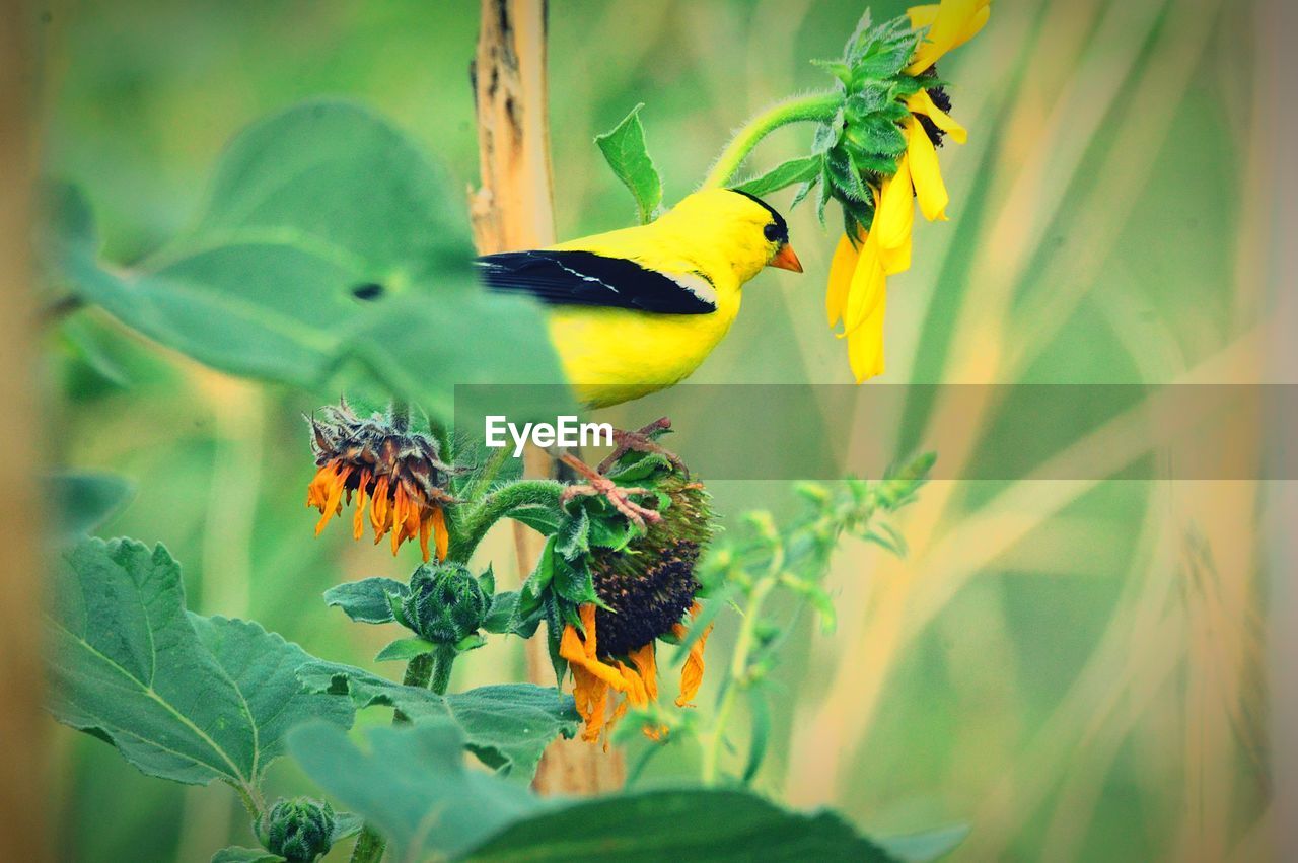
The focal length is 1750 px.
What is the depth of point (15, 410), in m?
0.280
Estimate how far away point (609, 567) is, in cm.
43.9
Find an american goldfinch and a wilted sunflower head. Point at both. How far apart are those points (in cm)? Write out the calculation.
American goldfinch: at (647, 290), depth ≈ 50.0 cm
Wilted sunflower head: at (631, 593), depth ≈ 44.0 cm
Offset across the image ≈ 8.1 cm
Depth offset = 50.0 − 44.0 = 6.0 cm
Distance = √(offset across the image² + depth offset²) = √(8.1² + 6.0²) = 10.1 cm
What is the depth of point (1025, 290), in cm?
65.6
